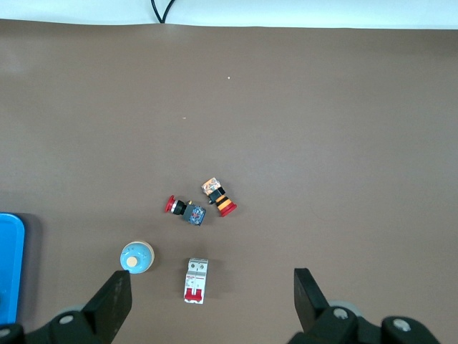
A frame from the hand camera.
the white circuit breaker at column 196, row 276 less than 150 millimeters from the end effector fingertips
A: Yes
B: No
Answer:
B
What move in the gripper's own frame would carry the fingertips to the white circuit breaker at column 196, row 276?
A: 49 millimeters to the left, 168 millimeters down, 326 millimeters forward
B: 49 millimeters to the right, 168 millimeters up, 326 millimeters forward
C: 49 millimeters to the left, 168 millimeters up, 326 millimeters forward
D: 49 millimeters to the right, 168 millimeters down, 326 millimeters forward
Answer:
A
